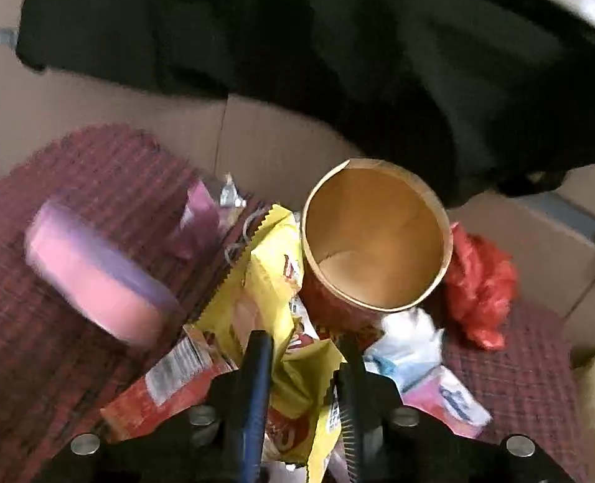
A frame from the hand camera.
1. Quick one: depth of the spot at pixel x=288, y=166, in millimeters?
It's 374mm away.
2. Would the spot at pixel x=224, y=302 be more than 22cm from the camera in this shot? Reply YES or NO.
NO.
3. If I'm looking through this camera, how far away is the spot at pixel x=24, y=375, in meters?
Estimated at 0.176m.
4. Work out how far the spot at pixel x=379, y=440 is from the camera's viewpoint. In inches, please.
Roughly 2.8in.
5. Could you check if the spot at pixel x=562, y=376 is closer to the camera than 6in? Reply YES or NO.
NO.
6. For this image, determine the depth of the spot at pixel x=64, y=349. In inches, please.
The depth is 7.9in.
